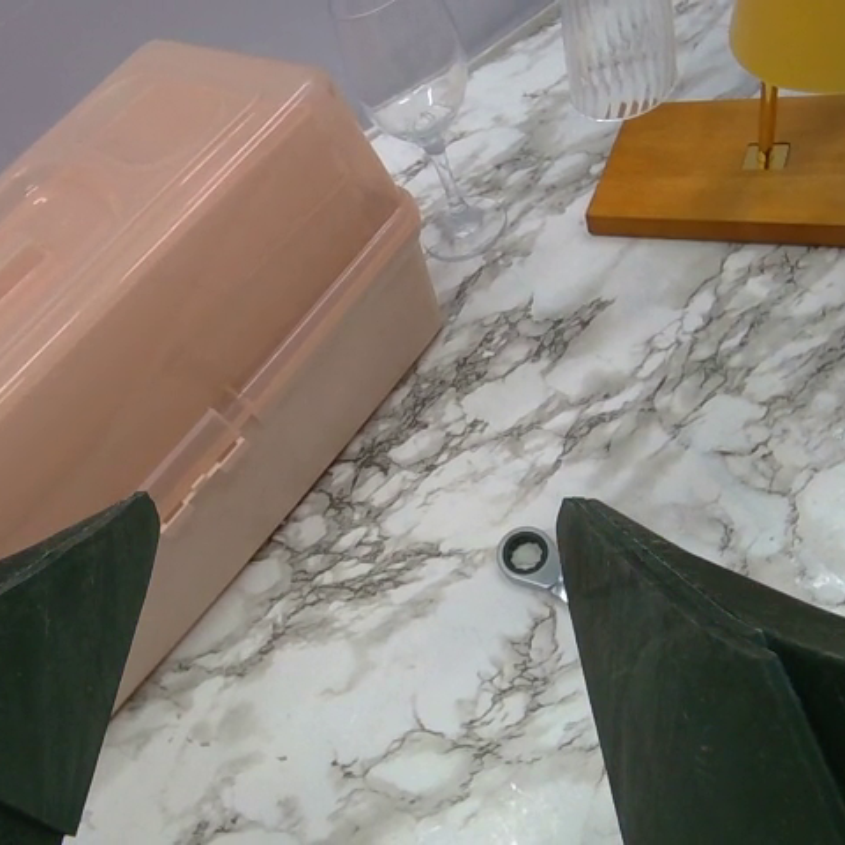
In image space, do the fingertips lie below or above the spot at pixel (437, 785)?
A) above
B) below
A
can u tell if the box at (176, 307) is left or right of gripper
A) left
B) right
A
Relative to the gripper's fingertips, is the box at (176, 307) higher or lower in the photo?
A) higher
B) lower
A
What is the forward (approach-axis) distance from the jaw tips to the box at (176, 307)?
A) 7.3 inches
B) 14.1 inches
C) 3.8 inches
A
